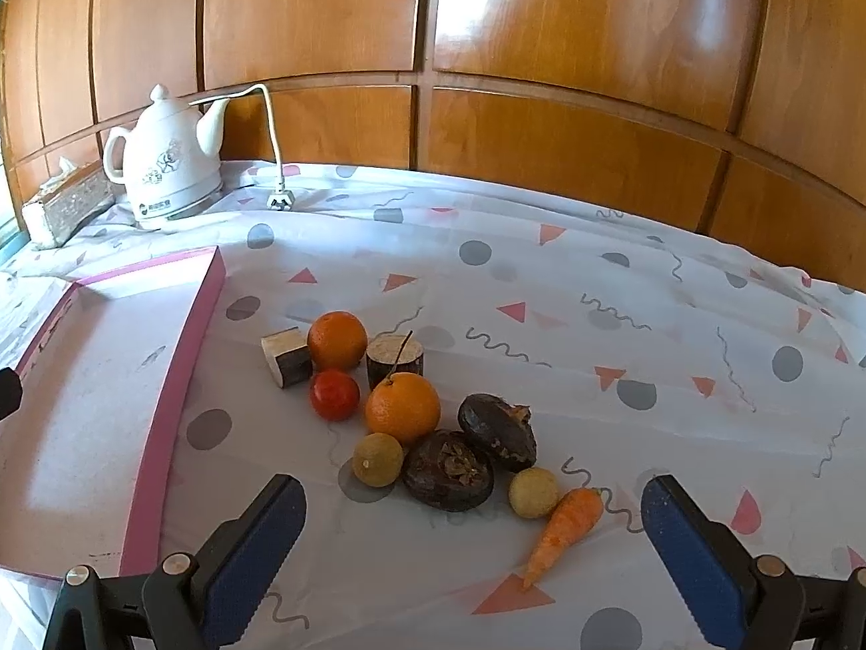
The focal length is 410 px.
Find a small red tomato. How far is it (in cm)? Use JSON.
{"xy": [335, 394], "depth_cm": 21.7}
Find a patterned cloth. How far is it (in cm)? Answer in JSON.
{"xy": [656, 349], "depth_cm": 30.8}
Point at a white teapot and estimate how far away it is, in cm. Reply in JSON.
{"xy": [168, 172], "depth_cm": 37.4}
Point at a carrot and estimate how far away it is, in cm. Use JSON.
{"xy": [579, 511], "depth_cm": 18.0}
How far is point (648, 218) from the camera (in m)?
0.46
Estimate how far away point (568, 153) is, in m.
0.43
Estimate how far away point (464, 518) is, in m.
0.19
